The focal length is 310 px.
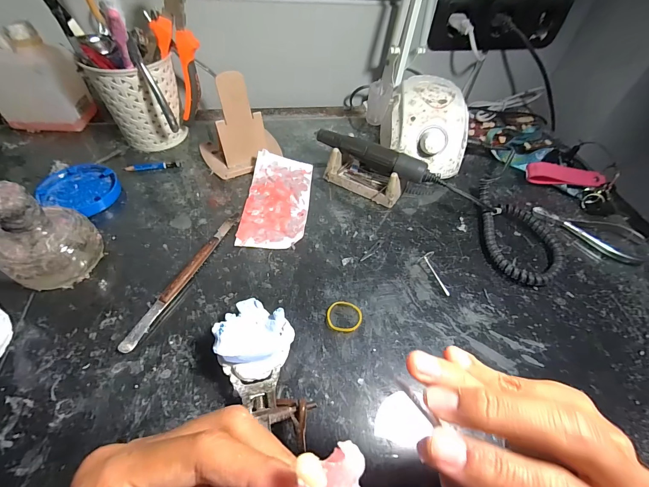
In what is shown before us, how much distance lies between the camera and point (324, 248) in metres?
0.348

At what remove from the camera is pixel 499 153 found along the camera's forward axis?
0.463 meters

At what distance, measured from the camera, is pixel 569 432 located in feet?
0.327

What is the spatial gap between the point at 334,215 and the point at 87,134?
1.260ft

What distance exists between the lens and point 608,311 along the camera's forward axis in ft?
1.053

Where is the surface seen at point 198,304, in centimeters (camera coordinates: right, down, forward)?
(-11.9, 5.8, 29.6)

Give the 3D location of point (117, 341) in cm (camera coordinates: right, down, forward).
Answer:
(-17.7, 8.4, 26.7)

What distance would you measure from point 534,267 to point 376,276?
181 mm

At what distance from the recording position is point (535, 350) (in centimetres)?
29.0

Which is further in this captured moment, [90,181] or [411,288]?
[90,181]

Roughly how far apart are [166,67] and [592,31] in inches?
24.79

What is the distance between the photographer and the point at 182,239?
34.2 cm

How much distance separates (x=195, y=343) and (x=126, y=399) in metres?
0.061

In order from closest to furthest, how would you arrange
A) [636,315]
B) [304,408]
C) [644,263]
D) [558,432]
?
1. [558,432]
2. [304,408]
3. [636,315]
4. [644,263]

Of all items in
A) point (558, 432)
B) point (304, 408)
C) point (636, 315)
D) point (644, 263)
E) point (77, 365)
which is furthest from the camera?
point (644, 263)

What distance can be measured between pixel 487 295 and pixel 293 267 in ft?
0.672

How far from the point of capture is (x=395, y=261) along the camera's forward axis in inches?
13.54

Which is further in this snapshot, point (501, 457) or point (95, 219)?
point (95, 219)

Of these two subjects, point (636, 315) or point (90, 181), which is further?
point (90, 181)

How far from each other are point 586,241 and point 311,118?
41.4 centimetres

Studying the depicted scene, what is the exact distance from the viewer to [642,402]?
0.878 feet

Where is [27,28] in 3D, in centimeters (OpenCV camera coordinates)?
(-34.6, -25.0, 36.4)

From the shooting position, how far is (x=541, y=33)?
50.8 cm
